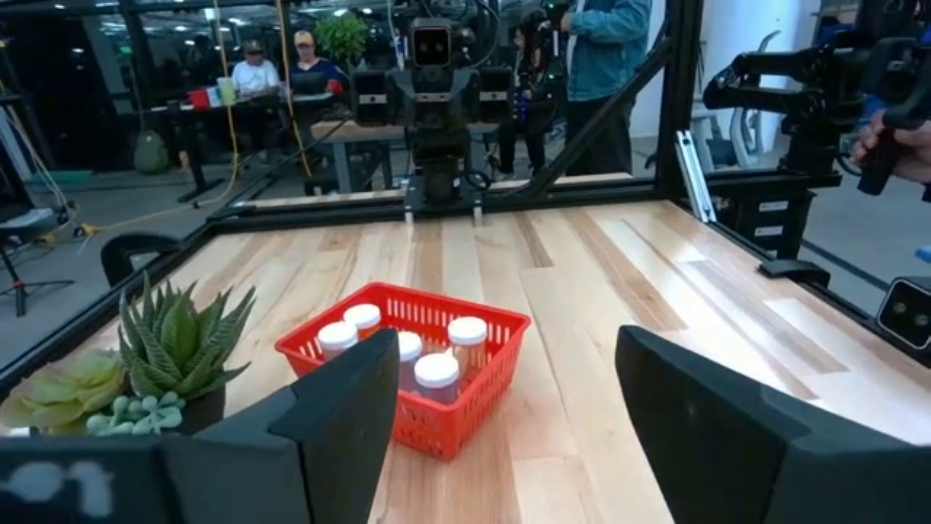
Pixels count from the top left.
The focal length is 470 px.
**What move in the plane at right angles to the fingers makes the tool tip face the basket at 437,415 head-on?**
Left 2.9 cm; down 11.9 cm

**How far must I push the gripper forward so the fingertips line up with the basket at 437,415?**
Around 13.2 cm

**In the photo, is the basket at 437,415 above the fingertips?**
No

